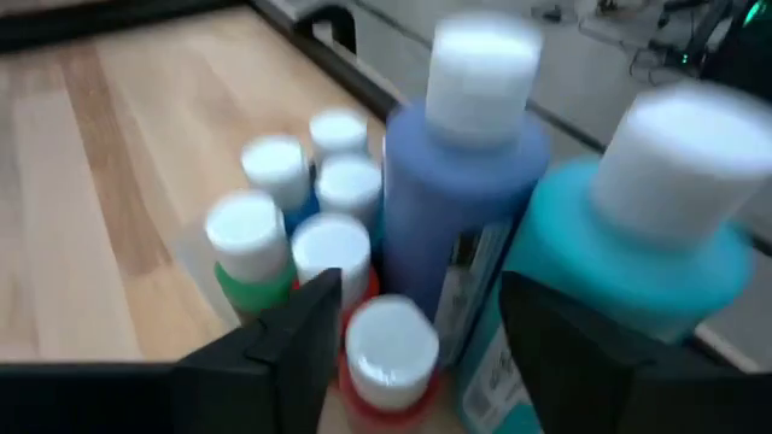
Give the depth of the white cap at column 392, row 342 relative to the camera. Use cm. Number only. 12.0
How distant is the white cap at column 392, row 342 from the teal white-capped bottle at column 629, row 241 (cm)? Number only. 7.0
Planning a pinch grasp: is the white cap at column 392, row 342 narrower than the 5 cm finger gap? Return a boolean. True
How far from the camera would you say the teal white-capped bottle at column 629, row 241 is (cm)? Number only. 8.5
